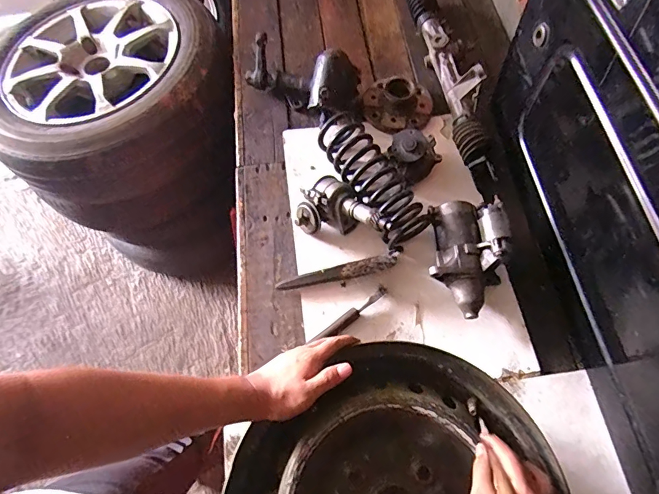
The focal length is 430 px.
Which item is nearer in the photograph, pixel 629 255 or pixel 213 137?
pixel 629 255

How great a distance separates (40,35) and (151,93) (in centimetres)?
39.2

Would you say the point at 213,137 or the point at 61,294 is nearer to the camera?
the point at 213,137

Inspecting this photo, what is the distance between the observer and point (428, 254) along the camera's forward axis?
28.91 inches

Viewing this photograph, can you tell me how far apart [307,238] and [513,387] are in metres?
0.409

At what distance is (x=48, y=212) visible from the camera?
1.515 m

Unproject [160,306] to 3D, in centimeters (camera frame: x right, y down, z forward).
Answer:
(-55.9, 19.8, 141.2)

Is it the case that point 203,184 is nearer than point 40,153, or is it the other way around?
point 40,153

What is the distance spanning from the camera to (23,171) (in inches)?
34.79

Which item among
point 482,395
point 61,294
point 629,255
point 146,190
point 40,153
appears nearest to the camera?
point 482,395

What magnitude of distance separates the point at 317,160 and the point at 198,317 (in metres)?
0.809

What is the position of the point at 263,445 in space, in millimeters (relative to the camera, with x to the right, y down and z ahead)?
(-78, 234, 505)

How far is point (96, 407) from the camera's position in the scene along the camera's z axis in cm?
35.2

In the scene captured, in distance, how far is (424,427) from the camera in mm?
505

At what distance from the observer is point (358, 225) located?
2.554 feet

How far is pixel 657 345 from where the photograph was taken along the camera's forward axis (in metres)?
0.647

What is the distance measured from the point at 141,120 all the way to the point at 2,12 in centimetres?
130.6

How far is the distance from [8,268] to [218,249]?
0.753m

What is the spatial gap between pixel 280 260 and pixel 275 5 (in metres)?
0.638

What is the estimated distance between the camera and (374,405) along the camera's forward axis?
510 millimetres

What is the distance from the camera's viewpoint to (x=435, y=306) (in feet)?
2.359

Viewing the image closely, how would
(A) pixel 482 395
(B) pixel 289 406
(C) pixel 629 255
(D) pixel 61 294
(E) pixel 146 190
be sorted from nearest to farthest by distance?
(B) pixel 289 406 < (A) pixel 482 395 < (C) pixel 629 255 < (E) pixel 146 190 < (D) pixel 61 294

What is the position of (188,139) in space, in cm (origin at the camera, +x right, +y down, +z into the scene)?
(-30.4, -23.2, 92.0)
